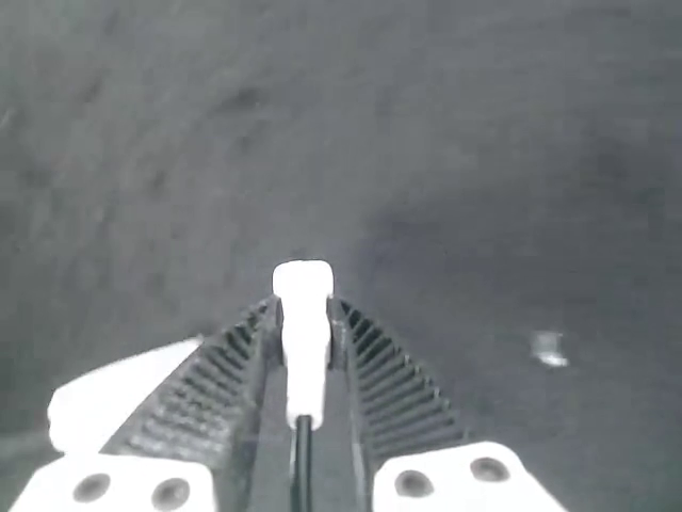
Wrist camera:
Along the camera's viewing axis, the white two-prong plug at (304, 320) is 12.4 centimeters out.
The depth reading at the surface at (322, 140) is 16.1 centimeters.
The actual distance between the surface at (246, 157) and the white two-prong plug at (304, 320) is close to 6.7 centimeters.
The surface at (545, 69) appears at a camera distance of 15.3 centimeters.
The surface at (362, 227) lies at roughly 16.0 centimeters from the camera.
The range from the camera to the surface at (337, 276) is 16.2 centimeters.
